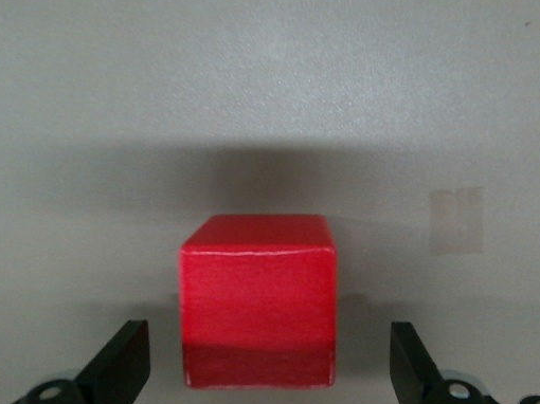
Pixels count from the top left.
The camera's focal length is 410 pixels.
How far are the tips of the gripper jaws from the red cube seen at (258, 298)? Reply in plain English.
The separation between the fingertips and the red cube seen at (258, 298) measures 1.5 inches.
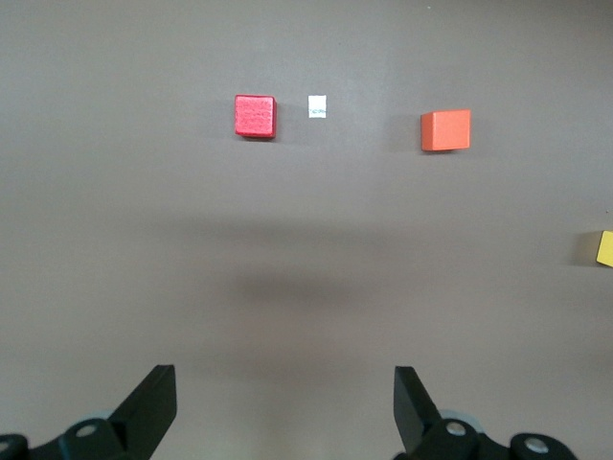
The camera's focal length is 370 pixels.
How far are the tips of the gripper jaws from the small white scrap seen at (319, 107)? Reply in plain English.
The separation between the fingertips and the small white scrap seen at (319, 107) measures 16.9 inches.
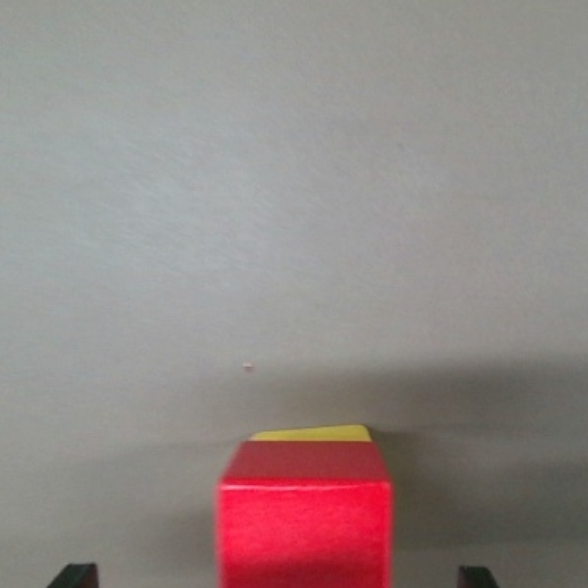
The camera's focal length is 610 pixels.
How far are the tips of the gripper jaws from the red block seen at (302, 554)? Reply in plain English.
The separation between the fingertips and the red block seen at (302, 554) measures 0.7 inches.
